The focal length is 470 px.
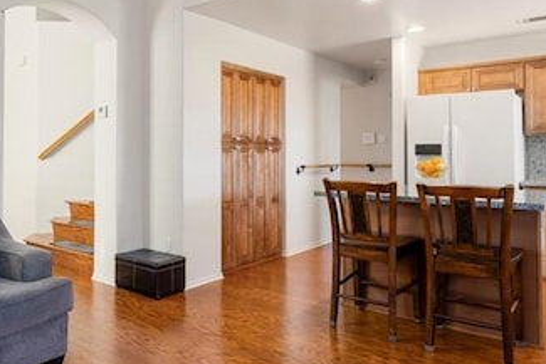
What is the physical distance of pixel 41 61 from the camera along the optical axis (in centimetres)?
577

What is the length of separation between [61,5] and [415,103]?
148 inches

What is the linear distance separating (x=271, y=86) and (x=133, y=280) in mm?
2754

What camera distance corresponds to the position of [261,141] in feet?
17.6

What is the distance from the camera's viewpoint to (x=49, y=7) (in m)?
3.53

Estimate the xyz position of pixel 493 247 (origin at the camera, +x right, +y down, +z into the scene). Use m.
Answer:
(1.22, 0.37, 3.04)

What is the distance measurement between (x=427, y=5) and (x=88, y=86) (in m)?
4.04

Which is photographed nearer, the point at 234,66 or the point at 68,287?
the point at 68,287

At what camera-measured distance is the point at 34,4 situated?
11.0ft

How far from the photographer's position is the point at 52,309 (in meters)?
2.37

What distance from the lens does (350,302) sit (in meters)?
3.96

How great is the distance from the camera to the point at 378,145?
732cm

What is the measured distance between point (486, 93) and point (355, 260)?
2481mm

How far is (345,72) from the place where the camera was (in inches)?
276

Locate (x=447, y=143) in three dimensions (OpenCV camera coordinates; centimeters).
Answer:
(171, -41, 526)

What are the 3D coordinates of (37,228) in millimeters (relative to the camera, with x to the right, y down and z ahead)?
(-3117, 625, 5828)

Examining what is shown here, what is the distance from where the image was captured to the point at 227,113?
481 cm

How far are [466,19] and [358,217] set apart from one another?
2.60 m

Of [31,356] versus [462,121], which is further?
[462,121]

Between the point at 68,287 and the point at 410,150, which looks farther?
the point at 410,150

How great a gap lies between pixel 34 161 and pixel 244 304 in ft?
12.3

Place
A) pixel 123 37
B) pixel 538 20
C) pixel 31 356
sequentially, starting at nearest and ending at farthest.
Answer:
pixel 31 356
pixel 123 37
pixel 538 20

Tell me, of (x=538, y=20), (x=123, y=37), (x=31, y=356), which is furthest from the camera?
(x=538, y=20)
